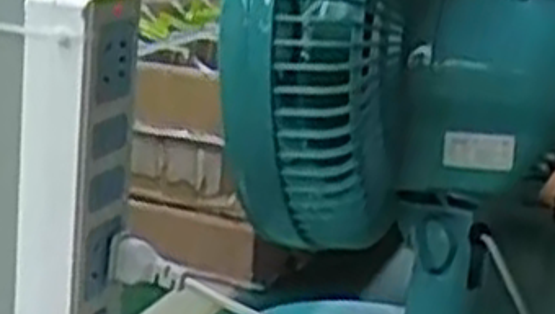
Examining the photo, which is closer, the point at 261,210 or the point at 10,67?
the point at 10,67

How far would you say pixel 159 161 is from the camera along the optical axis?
82.7 centimetres

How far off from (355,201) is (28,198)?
172 millimetres

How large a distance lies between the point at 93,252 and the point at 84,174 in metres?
0.041

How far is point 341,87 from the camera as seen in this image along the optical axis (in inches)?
21.55

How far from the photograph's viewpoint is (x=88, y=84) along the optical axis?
468 millimetres

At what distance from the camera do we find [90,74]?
1.540ft

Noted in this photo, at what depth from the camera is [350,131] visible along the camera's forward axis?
0.549 meters

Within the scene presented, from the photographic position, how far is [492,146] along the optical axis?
0.595m

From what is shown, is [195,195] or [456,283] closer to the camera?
[456,283]

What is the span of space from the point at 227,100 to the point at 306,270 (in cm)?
31.6

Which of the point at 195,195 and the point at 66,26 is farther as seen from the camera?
the point at 195,195

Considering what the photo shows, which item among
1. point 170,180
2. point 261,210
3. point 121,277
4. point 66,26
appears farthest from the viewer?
point 170,180

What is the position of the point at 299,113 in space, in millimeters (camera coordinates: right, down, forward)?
(11, -21, 548)

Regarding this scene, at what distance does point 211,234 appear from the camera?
84.0 centimetres

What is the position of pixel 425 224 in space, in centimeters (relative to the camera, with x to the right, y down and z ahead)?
(7.8, 3.6, 60.7)

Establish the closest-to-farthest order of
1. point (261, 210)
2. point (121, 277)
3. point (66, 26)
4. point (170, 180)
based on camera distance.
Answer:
point (66, 26) → point (121, 277) → point (261, 210) → point (170, 180)

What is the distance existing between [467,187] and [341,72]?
0.116 metres

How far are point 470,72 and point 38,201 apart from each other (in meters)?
0.247

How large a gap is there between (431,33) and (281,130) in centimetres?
10.8

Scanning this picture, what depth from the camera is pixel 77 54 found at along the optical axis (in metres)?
0.462

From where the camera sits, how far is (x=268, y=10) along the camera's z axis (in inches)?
21.02

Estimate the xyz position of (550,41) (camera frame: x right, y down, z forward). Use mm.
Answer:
(130, -55, 552)
